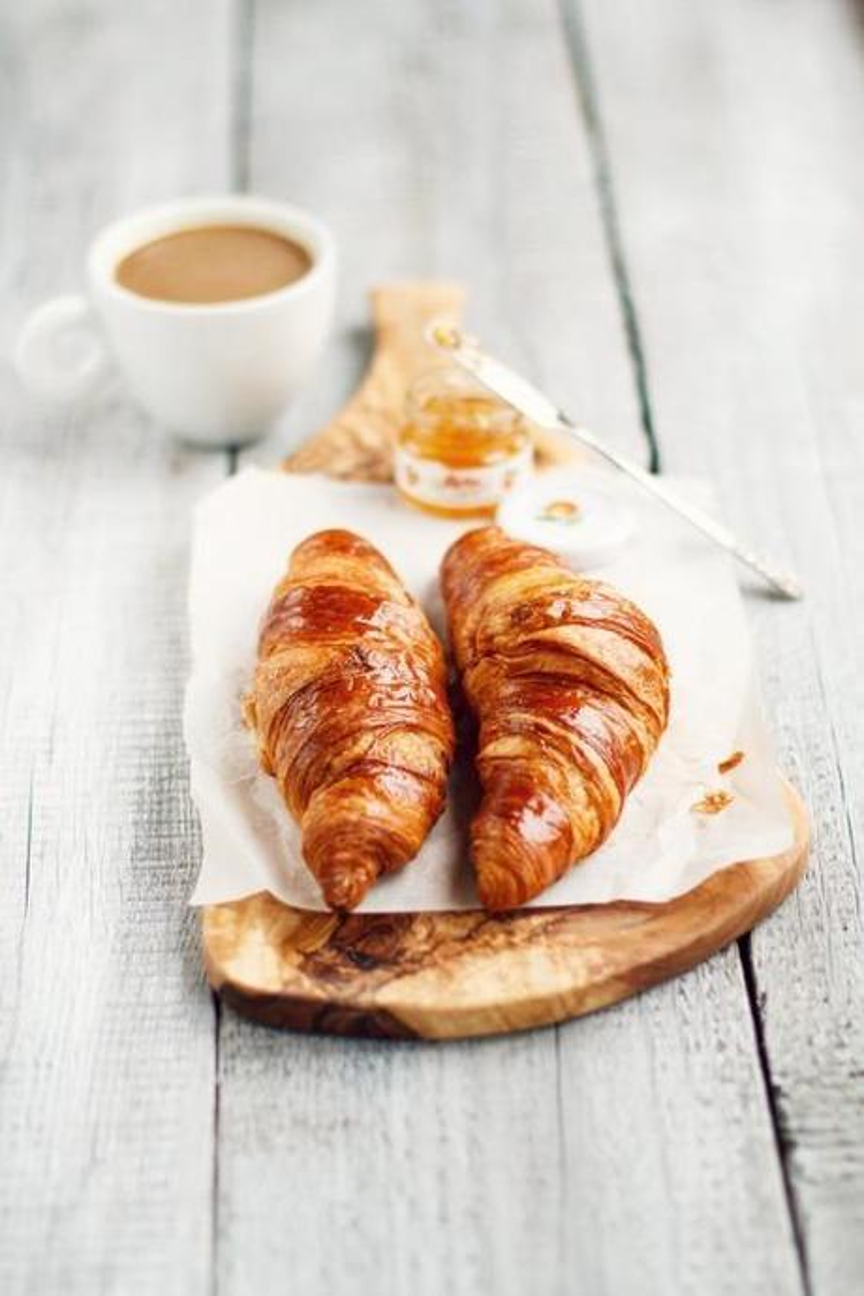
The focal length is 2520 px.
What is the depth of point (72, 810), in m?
0.729
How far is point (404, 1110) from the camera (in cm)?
64.1
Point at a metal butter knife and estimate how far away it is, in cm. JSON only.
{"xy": [588, 438], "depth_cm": 81.9}
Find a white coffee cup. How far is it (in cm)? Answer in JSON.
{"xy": [181, 339], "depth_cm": 83.9}
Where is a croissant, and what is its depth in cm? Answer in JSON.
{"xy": [547, 707], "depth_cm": 69.1}
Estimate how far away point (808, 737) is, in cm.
75.2
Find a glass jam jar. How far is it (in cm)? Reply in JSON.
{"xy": [459, 446], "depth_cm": 82.6}
